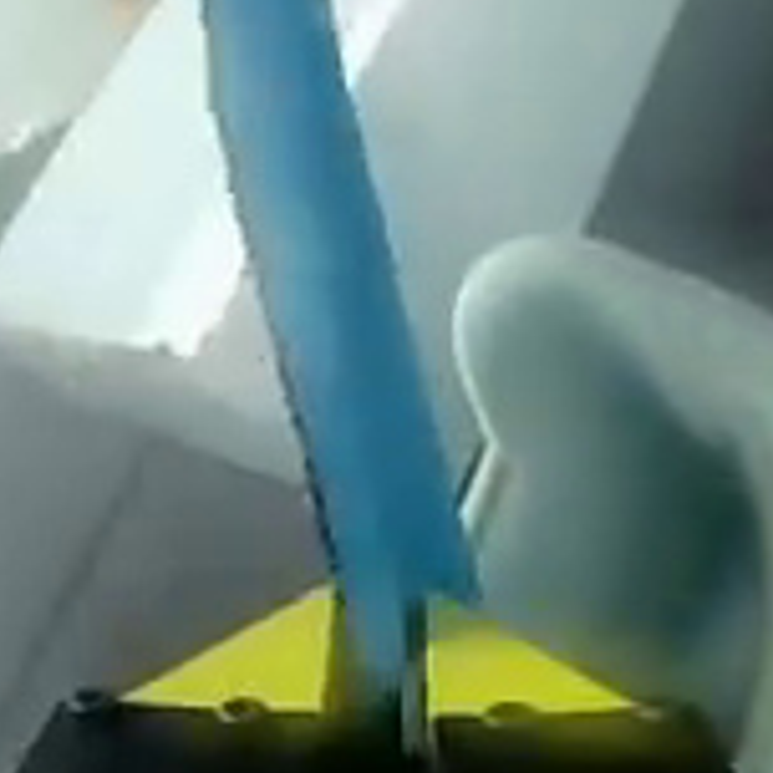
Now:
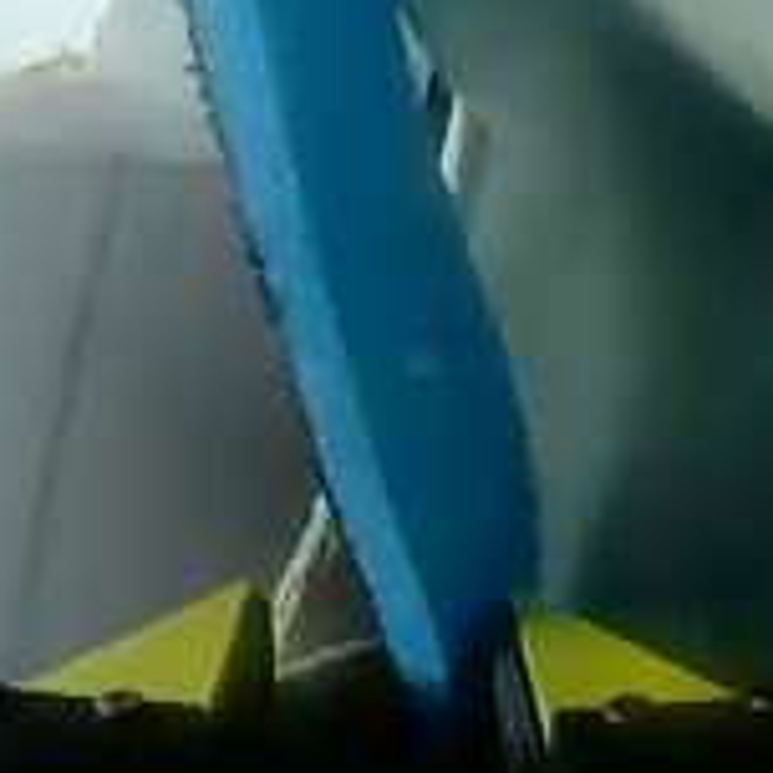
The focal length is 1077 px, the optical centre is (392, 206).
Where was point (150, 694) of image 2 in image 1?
on the gripper
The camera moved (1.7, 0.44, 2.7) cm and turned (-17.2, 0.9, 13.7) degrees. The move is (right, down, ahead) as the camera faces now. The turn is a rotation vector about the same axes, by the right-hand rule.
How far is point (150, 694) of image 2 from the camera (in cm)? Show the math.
Same point in image 1: it moves with the camera, so can't triangulate
Depth by eye: about 8.8 cm
